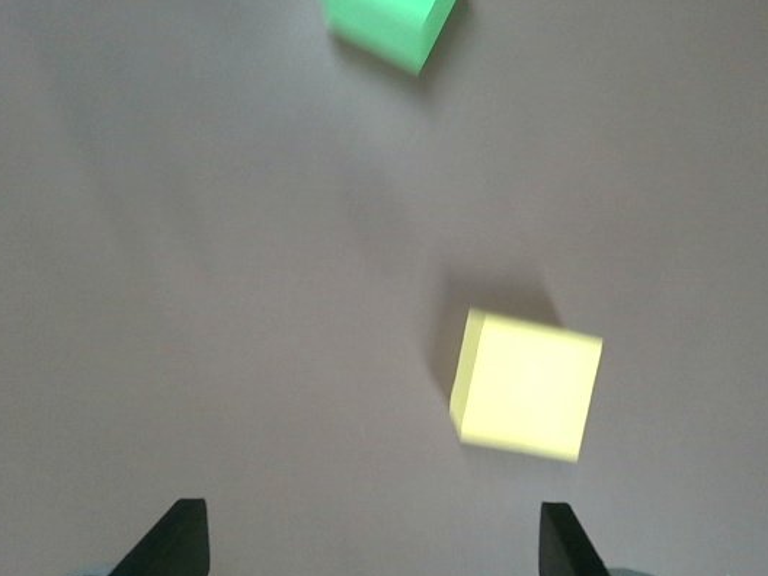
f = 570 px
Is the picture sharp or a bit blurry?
It's a bit blurry, with soft edges on the objects.

how much distance between gripper fingers and the green block at (386, 9)
I need it in millimeters. Leave out the unit.
248

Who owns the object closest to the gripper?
The photo doesn't show who owns it, so I can't tell.

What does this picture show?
It shows a yellow block and part of a green block on a plain grey surface, with two dark gripper fingertips at the bottom edge.

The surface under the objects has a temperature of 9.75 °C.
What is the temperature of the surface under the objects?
The surface is at 9.75 °C.

